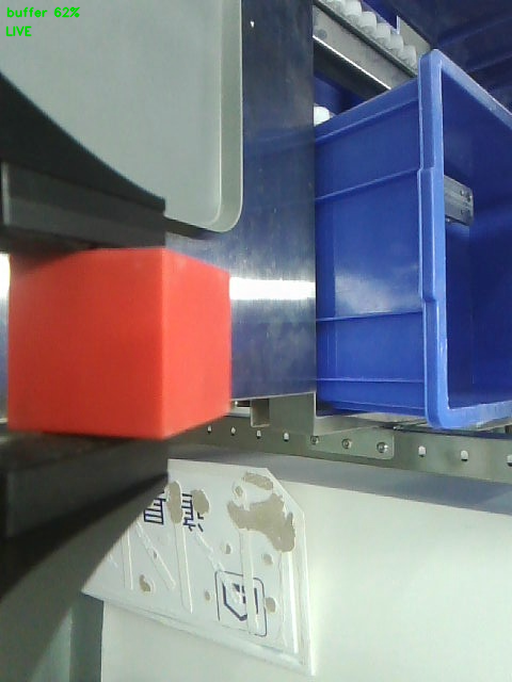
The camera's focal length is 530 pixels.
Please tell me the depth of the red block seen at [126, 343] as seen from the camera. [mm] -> 93 millimetres
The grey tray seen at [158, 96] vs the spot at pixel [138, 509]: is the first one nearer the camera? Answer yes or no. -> no
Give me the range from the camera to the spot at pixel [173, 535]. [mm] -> 947 millimetres
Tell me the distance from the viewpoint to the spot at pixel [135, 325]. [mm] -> 92 millimetres
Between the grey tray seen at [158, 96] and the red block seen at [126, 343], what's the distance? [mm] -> 347 millimetres
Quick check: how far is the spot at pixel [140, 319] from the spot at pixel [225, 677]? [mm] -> 1014 millimetres
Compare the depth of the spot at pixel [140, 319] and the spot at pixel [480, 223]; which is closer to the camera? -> the spot at pixel [140, 319]
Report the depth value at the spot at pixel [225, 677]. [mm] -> 917 millimetres
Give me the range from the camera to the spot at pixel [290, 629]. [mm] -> 827 millimetres
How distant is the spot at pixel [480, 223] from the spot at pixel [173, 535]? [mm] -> 758 millimetres
